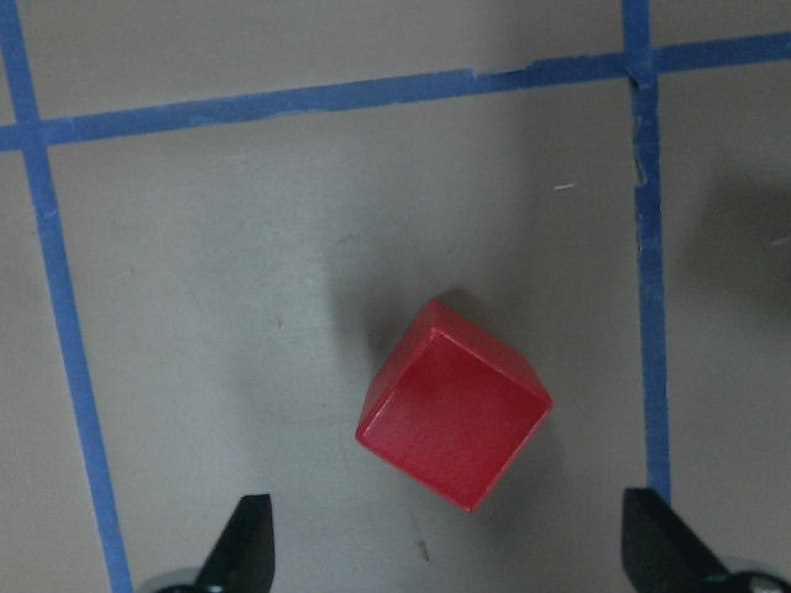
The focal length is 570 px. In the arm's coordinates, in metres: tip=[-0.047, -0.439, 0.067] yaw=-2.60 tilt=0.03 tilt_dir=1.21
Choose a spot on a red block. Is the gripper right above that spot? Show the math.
Red block: at (454, 404)
Where the gripper would land: (439, 459)
Offset right in the picture ~ 0.005 m
Offset up in the picture ~ 0.018 m
Picture right, in the arm's axes = (cos(yaw), sin(yaw)) = (cos(-2.60), sin(-2.60)) = (-0.857, -0.516)
Picture up, in the arm's axes = (-sin(yaw), cos(yaw)) = (0.516, -0.857)
Move = offset right * picture right + offset up * picture up = 0.005 * (-0.857, -0.516) + 0.018 * (0.516, -0.857) = (0.005, -0.018) m
Goal = tip + move = (-0.047, -0.439) + (0.005, -0.018) = (-0.042, -0.457) m
Distance to move = sqrt(0.005**2 + (-0.018)**2) = 0.019 m
Lined up (within 0.02 m)? 0.019 < 0.02, so yes
